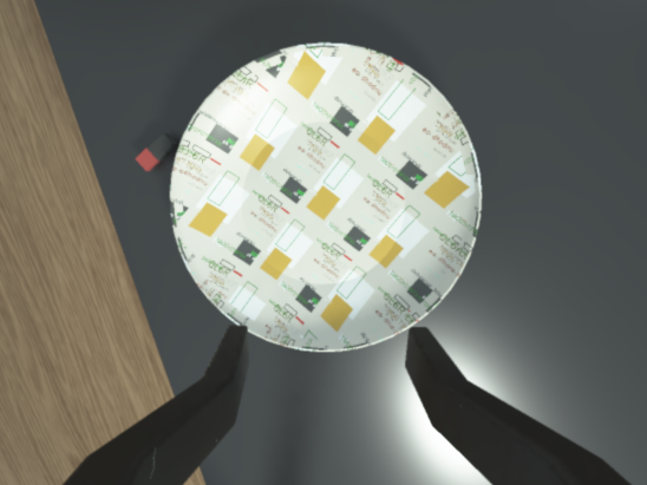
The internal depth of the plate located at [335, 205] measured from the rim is 37mm.
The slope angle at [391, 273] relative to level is 23°.
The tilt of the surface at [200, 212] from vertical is 59°.
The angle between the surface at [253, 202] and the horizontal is 0°.
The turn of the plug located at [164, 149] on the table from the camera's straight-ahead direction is 46°.
